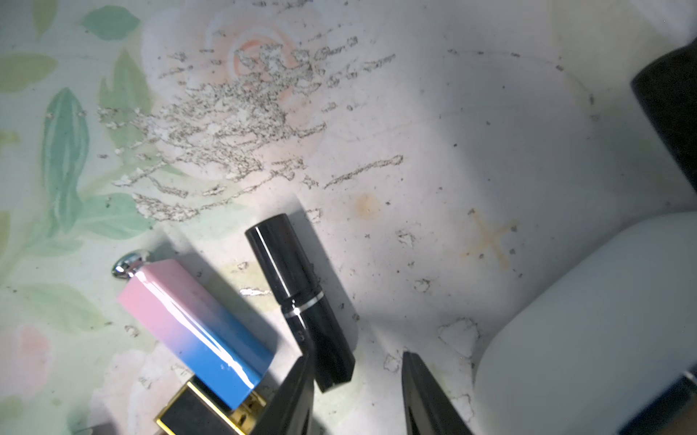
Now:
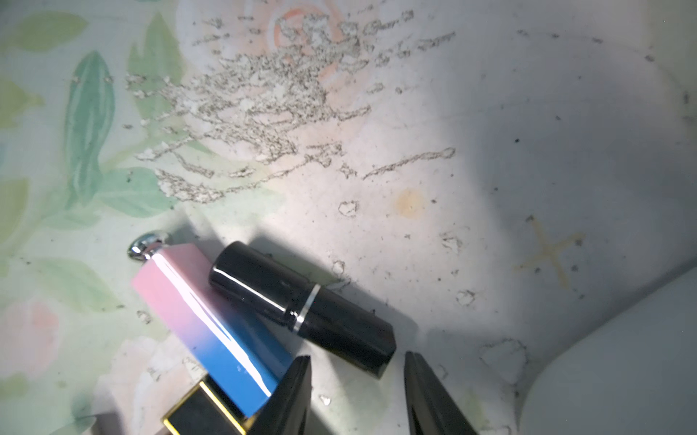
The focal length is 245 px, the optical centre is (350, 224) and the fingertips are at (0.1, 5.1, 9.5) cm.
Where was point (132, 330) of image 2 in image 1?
[121, 344]
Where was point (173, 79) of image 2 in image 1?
[143, 109]
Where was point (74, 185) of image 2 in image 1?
[55, 214]
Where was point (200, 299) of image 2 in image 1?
[183, 309]
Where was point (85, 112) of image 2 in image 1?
[61, 145]
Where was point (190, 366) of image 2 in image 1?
[179, 371]
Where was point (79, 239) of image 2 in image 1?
[64, 264]
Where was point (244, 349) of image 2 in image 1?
[227, 350]
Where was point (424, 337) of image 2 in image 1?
[389, 324]
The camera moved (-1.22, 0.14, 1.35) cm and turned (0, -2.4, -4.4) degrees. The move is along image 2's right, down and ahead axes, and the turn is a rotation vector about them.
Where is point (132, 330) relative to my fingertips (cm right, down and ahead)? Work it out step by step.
Same point in image 1: (121, 344)
Lens distortion: small
Without the rotation = (121, 344) rotated by (0, 2.4, 4.4) degrees = (131, 323)
Shift in y = 323 - 330 = -7 px, too small to triangulate
Estimated depth ≈ 11.5 cm
Right of the camera ≈ -10.3 cm
Down from the camera ≈ 4.7 cm
From the fingertips = (right, down, depth) - fingertips = (-10.3, 4.7, 11.5) - (0.1, 5.1, 9.5) = (-10.4, -0.4, 2.0) cm
Is that point where the fingertips would close? no
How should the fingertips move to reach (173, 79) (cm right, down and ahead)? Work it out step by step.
Same point in image 1: (143, 109)
Lens distortion: small
Without the rotation = (143, 109) rotated by (0, 2.4, 4.4) degrees = (169, 98)
Shift in y = 98 - 79 = 19 px
Pixels from centre = 98 - 224 = -126 px
Depth = (focal length · move down - pixels from centre · move ahead) / shift = (245 · 0.14 - (-126) · 1.35) / 19 = (34.3 - (-170.1)) / 19 = 204.4 / 19 = 10.8 cm
Right of the camera ≈ -7.9 cm
Down from the camera ≈ -6.0 cm
From the fingertips = (right, down, depth) - fingertips = (-7.9, -6.0, 10.8) - (0.1, 5.1, 9.5) = (-8.0, -11.1, 1.3) cm
Is that point where the fingertips would close? no
